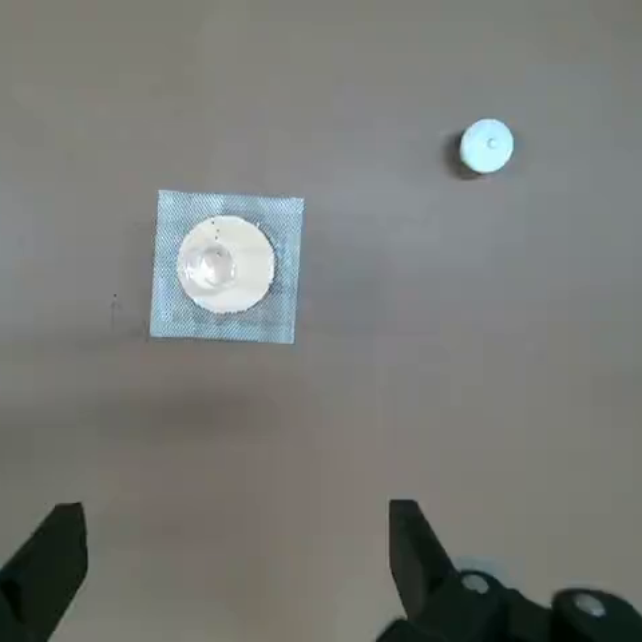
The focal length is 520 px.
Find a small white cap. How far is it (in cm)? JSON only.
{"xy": [487, 143], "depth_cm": 51.7}
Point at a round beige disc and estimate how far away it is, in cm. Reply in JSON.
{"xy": [225, 261], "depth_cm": 43.8}
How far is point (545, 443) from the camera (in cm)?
57.9
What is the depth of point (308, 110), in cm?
54.9
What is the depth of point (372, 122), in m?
0.548
